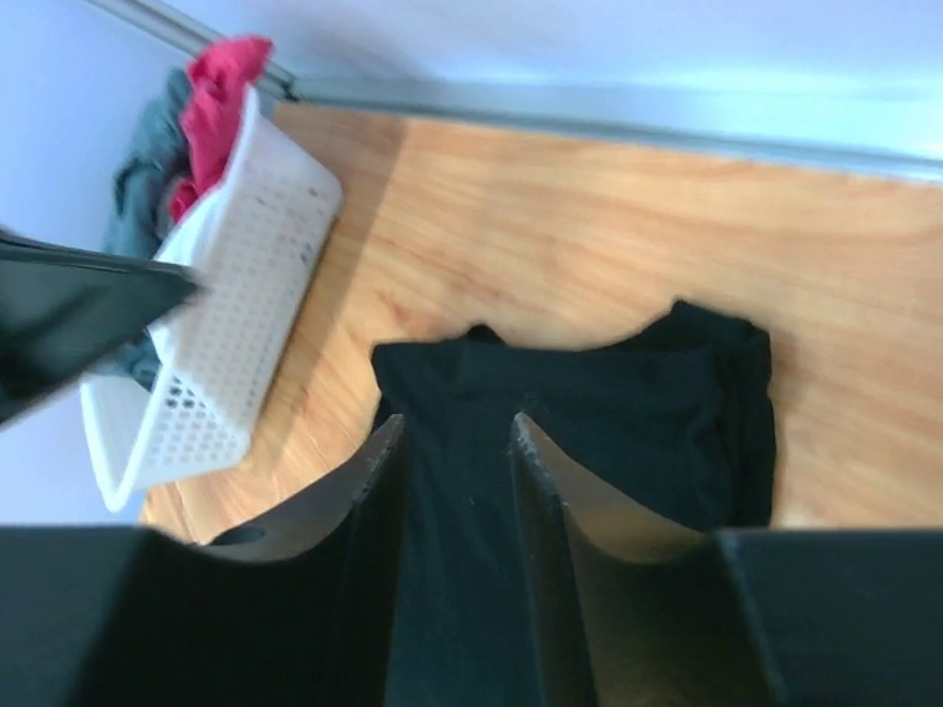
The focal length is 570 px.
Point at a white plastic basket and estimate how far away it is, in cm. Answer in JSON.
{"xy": [254, 234], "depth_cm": 42.6}
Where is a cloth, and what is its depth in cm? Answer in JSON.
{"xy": [221, 74], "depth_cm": 41.5}
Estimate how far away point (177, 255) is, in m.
0.393
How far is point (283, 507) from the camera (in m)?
0.088
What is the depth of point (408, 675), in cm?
29.7
